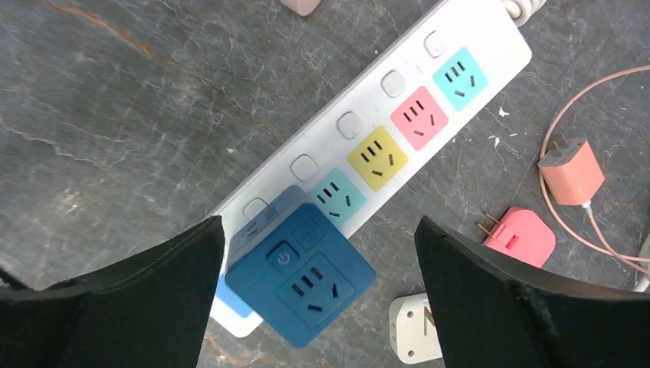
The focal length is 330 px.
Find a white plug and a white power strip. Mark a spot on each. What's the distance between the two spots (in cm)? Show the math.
White plug: at (414, 333), depth ≈ 27.5 cm
White power strip: at (359, 139), depth ≈ 22.6 cm
Difference in the image plane ≈ 16.2 cm
Depth difference = 27.5 - 22.6 = 4.9 cm
Total distance = √(difference in the image plane² + depth difference²) = √(16.2² + 4.9²) = 16.9 cm
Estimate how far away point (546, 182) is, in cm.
29.2
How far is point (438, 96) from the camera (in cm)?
23.4
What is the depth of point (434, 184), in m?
0.278
